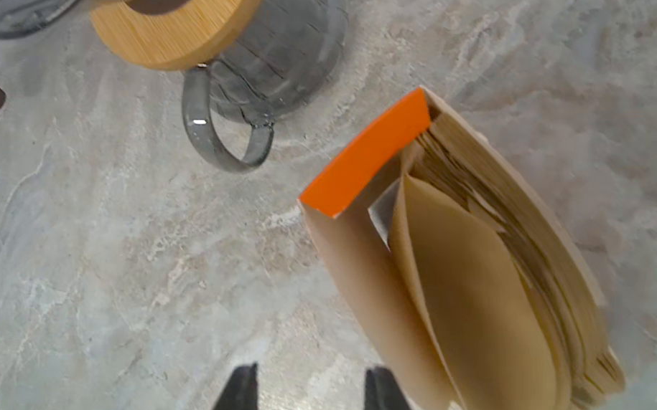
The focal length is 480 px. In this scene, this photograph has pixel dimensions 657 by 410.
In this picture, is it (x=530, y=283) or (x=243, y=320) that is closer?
(x=530, y=283)

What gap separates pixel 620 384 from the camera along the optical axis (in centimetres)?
19.6

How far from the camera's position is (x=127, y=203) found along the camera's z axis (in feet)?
1.120

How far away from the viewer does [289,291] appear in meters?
0.293

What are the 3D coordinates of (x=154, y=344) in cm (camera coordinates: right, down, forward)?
(-11.4, 8.2, 32.9)

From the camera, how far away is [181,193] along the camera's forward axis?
1.063ft

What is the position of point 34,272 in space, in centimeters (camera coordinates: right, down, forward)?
(-22.5, 4.5, 37.5)

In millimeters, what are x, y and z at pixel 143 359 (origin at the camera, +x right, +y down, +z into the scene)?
(-122, 91, 333)

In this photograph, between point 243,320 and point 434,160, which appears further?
point 243,320

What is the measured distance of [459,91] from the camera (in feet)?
0.839

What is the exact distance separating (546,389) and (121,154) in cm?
29.3

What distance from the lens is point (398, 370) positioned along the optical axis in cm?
16.7

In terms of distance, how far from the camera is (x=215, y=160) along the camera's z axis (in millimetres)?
235

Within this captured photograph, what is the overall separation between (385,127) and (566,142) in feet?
0.413

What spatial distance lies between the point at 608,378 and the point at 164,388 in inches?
9.80

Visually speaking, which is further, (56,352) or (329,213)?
(56,352)

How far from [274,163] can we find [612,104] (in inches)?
7.21

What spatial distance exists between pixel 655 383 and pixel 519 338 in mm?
96

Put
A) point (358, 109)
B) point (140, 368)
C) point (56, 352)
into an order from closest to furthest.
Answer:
1. point (358, 109)
2. point (140, 368)
3. point (56, 352)

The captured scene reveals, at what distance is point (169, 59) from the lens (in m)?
0.193

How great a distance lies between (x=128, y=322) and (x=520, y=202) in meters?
0.276

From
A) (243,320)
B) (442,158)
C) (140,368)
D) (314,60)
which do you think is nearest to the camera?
(442,158)

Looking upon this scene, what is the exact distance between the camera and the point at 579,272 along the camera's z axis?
167mm
